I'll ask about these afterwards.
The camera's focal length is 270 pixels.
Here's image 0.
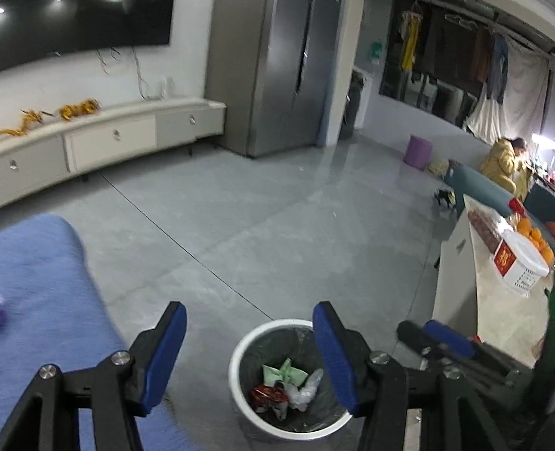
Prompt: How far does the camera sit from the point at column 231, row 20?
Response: 1.48 m.

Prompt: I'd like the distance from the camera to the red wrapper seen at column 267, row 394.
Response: 0.49 m.

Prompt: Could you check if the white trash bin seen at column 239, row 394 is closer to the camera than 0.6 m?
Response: Yes.

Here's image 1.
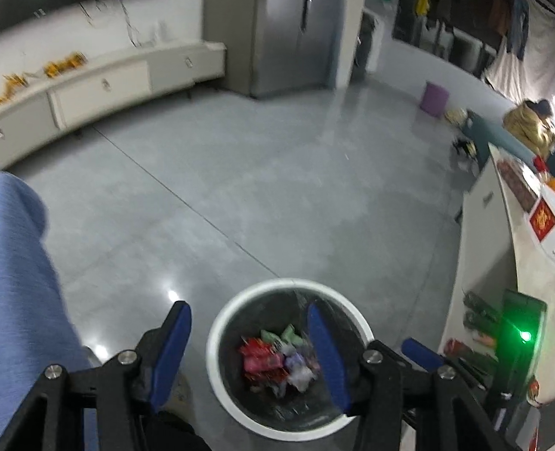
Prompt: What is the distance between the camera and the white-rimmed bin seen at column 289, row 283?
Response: 0.41 m.

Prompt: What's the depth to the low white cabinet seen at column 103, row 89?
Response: 1.05 m.

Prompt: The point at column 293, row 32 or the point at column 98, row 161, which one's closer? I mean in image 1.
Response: The point at column 98, row 161.

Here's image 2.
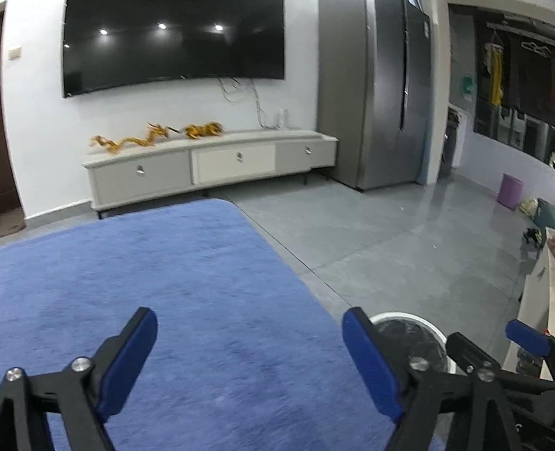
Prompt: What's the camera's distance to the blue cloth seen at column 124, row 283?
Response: 0.30 m.

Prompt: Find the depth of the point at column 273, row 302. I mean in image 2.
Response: 0.30 m.

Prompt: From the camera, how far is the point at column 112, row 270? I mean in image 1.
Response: 0.65 m.

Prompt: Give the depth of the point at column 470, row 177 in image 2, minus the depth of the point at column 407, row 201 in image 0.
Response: 1.09 m.

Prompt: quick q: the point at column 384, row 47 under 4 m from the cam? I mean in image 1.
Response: Yes.

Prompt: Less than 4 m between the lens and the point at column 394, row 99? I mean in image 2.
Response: Yes.

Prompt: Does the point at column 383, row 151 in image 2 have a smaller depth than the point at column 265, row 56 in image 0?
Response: No.

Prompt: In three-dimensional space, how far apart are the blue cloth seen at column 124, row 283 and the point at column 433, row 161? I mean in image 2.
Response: 2.88 m.

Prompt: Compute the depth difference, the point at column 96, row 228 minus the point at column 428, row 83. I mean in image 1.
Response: -1.58 m.

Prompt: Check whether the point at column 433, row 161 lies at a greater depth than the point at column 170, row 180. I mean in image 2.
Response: Yes.

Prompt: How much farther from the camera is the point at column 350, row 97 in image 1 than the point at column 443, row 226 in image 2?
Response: 0.50 m.

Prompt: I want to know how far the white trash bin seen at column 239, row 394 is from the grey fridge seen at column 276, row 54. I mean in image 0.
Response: 1.85 m.

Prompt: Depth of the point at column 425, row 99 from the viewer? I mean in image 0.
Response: 2.88 m.

